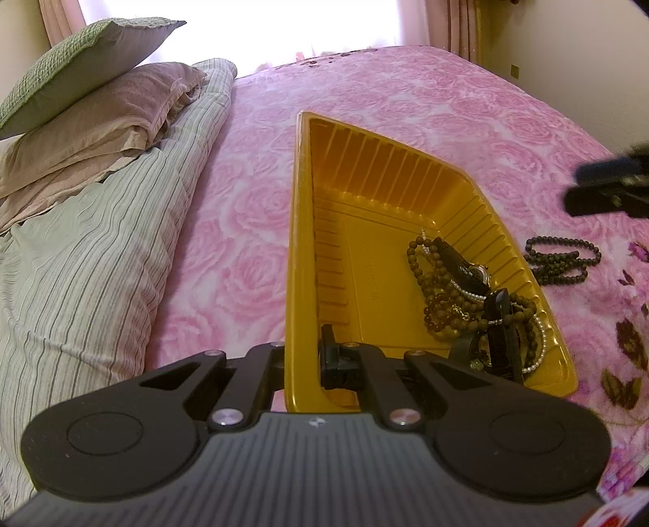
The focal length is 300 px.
- closer one (the yellow tray at (300, 243), the spot at pixel (267, 103)): the yellow tray at (300, 243)
- the soft pink blanket at (406, 93) compared to the striped quilt at (81, 264), nearer: the striped quilt
- the spot at pixel (209, 138) distance from lens: 0.52 meters
- dist the soft pink blanket at (406, 93) to the spot at pixel (267, 103): 0.37 meters
- depth reading for the spot at pixel (186, 247): 0.37 meters
- the spot at pixel (409, 129) depth: 0.50 meters
- farther of the spot at pixel (309, 332) and the spot at pixel (123, 292): the spot at pixel (123, 292)
